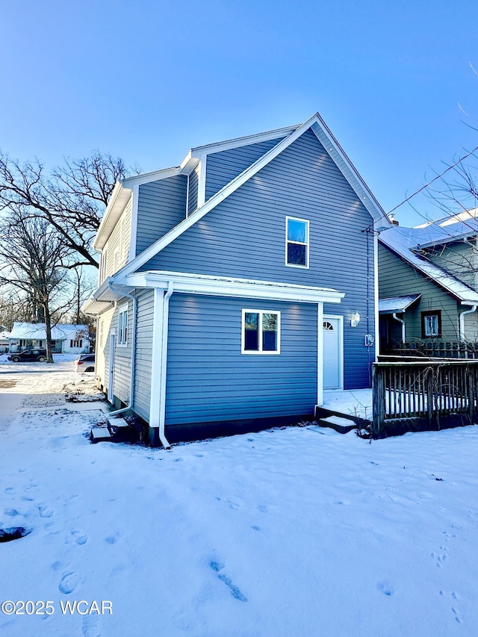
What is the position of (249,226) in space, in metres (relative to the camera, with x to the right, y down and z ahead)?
(0.25, -2.31, 9.09)

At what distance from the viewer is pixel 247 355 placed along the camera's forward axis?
26.0 feet

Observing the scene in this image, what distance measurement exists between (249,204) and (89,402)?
8149 millimetres

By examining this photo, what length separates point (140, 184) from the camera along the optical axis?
9367 mm

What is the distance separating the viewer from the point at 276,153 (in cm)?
959

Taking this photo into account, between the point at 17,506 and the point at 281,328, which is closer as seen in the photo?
the point at 17,506

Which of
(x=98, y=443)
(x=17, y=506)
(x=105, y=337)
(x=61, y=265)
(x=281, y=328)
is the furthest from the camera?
(x=61, y=265)

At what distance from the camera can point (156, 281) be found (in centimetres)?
685

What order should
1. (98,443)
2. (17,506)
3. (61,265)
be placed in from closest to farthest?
(17,506)
(98,443)
(61,265)

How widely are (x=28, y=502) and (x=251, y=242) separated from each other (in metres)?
6.92

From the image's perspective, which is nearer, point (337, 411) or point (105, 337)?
point (337, 411)

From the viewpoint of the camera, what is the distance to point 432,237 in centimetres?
1642

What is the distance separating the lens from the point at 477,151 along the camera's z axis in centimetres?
436

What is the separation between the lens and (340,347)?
10.9 m

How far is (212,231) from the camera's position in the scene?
8.57m

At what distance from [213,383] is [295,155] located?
267 inches

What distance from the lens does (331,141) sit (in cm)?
1050

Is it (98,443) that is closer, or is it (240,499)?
(240,499)

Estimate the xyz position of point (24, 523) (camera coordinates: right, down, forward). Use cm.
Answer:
(-224, 214, 377)

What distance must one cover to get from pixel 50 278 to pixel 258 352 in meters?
31.8

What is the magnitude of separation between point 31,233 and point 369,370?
3199 cm

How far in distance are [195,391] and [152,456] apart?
1564mm

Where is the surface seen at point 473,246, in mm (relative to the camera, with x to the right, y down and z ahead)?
(3210, -980, 4938)
